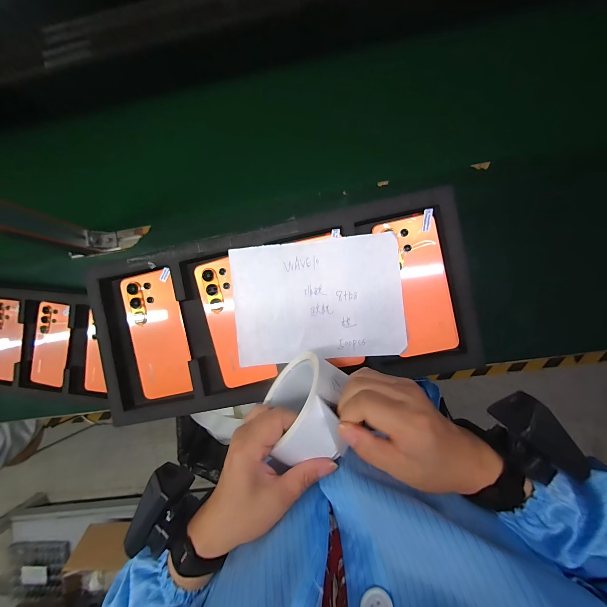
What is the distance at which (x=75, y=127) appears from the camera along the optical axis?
57.2 centimetres

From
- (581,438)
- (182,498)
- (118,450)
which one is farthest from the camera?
(118,450)

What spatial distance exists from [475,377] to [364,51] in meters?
1.277

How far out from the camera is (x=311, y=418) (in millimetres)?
219

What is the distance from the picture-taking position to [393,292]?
323 millimetres

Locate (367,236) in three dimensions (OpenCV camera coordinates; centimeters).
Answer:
(7.7, -8.1, 32.6)

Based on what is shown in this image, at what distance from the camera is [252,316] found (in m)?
0.343

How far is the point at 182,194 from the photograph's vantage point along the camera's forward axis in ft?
1.960

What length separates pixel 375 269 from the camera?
326 millimetres

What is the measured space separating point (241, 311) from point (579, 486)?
1.122ft

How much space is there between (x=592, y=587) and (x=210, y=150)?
0.818 metres

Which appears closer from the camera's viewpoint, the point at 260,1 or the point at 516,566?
the point at 516,566

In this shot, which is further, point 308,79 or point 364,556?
point 308,79

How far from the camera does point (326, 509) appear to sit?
0.213m

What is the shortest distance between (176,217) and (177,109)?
22.8 cm

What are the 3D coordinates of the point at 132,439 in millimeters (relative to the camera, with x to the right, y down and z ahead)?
(-880, 701, 1379)

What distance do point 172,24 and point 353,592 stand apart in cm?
90.7

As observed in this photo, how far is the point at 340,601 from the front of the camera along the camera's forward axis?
0.175m

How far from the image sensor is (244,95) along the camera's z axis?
1.993 ft

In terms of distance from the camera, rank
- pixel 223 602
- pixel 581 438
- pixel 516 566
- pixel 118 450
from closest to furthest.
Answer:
pixel 516 566 → pixel 223 602 → pixel 581 438 → pixel 118 450

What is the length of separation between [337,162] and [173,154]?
0.384m

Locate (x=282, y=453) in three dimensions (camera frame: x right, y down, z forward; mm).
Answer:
(-17, 125, 224)
